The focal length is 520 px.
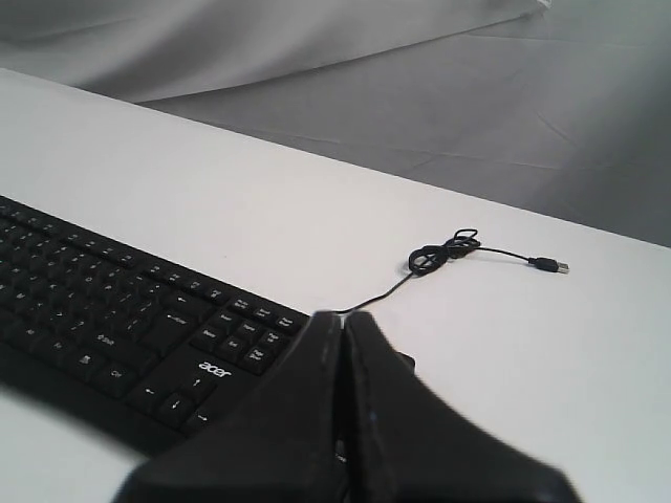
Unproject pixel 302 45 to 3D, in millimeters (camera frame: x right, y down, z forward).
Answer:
(-68, -387, 1090)

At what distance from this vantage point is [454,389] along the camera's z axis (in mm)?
378

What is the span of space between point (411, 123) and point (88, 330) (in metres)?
0.863

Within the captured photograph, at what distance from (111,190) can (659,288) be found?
58.5cm

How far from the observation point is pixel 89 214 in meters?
0.522

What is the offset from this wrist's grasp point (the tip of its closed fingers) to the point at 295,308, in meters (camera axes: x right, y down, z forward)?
(-0.035, 0.032, 0.312)

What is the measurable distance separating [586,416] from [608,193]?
0.751m

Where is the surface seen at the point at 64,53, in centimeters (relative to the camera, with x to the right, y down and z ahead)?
(-68.1, -44.4, 131.6)

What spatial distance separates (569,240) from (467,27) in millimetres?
544

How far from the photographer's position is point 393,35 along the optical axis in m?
1.021

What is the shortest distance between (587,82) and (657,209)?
0.916 feet

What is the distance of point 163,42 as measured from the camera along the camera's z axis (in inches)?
47.13

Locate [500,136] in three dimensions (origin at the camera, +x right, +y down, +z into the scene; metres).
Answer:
(0.332, -0.186, 1.039)

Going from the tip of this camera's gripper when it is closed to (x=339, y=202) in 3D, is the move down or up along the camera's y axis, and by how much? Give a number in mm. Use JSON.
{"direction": "up", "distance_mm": 66}

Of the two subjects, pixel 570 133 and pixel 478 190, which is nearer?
pixel 570 133

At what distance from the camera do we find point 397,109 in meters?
1.088

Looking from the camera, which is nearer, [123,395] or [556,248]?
[123,395]

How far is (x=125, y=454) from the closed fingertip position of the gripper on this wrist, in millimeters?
235

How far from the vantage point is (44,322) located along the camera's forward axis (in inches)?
13.84

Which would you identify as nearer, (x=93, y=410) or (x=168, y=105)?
(x=93, y=410)

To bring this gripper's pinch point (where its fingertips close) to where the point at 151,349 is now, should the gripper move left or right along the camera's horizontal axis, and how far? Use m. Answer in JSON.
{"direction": "left", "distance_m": 0.122}

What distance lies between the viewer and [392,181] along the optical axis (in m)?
0.681

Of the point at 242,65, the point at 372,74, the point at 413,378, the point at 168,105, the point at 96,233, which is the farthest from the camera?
the point at 168,105

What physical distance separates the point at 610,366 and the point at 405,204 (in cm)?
28.3

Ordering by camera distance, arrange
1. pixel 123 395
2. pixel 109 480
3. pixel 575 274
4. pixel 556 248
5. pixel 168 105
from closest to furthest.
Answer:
pixel 109 480, pixel 123 395, pixel 575 274, pixel 556 248, pixel 168 105

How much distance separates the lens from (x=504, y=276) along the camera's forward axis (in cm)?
51.6

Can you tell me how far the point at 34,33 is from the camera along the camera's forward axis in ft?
4.335
